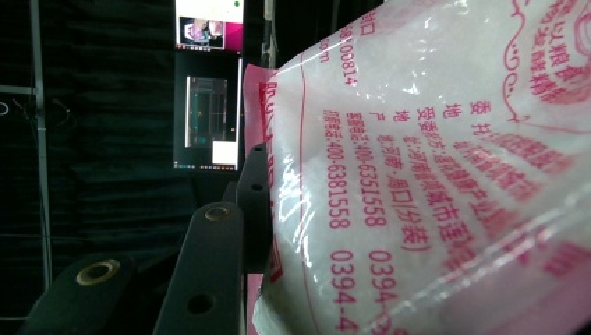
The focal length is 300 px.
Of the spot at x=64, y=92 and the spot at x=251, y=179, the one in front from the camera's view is the spot at x=251, y=179.
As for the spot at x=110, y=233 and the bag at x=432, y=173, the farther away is the spot at x=110, y=233.
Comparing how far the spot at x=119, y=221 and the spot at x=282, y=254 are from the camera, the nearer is the spot at x=282, y=254.
